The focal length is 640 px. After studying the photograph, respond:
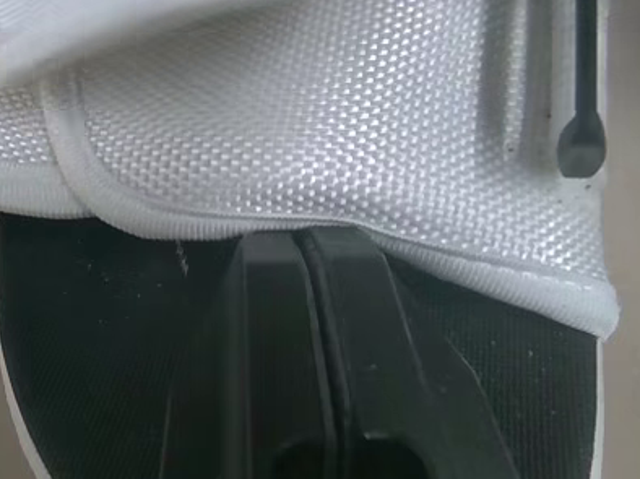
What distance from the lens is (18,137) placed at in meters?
0.094

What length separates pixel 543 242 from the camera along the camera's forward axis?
96mm

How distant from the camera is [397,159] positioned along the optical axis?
9.1cm

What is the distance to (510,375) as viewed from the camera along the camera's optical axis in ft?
0.310

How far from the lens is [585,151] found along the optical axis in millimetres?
93

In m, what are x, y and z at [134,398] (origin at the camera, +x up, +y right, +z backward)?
(-0.023, -0.027, -0.090)

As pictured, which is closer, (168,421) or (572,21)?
(168,421)

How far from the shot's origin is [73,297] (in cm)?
9.5

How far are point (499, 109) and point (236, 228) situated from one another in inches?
1.70

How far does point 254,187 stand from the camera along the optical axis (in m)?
0.087

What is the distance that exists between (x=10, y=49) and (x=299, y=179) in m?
0.048

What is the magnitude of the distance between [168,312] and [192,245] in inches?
0.41

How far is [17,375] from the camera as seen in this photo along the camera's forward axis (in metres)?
0.092

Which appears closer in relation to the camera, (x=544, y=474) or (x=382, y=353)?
(x=382, y=353)

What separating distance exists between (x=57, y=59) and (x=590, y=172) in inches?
3.13

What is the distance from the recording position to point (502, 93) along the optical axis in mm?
98

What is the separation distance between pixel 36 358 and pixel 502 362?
69 millimetres

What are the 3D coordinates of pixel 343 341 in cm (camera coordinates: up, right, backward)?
(-1.0, 0.2, -6.3)

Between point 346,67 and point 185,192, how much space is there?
0.098 ft

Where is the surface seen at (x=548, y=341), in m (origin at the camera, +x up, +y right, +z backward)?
(-0.015, 0.033, -0.098)

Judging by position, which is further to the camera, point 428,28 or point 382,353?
point 428,28
